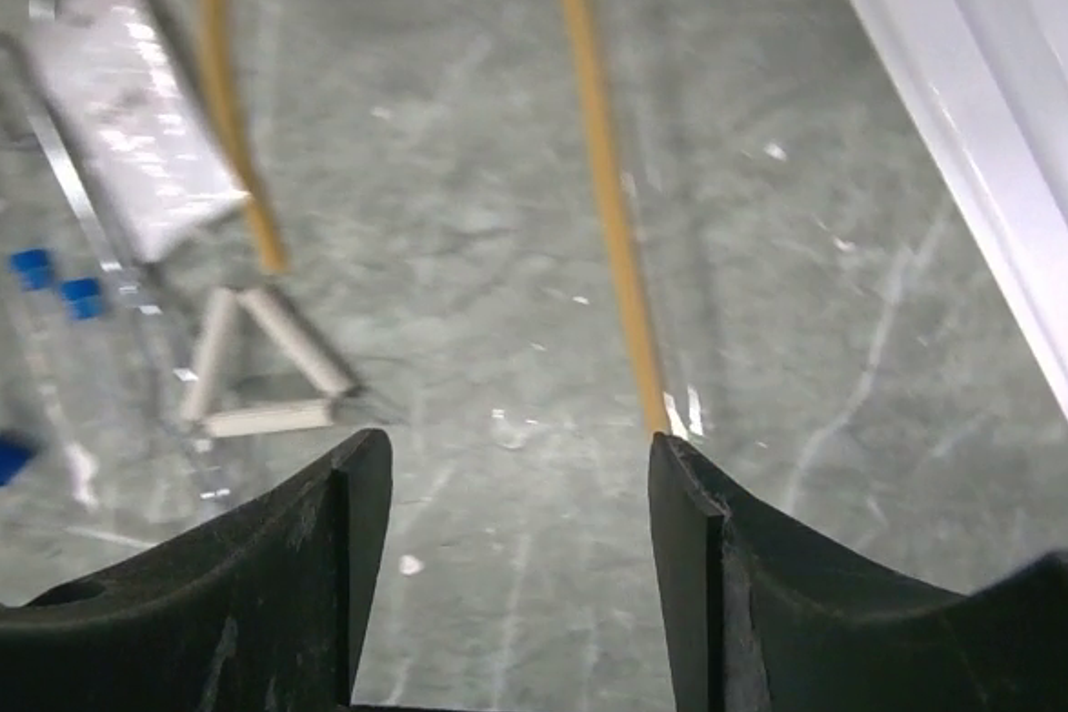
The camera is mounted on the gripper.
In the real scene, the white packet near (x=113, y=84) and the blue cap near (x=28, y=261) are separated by ten centimetres, point to point.
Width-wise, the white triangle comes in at seven centimetres.
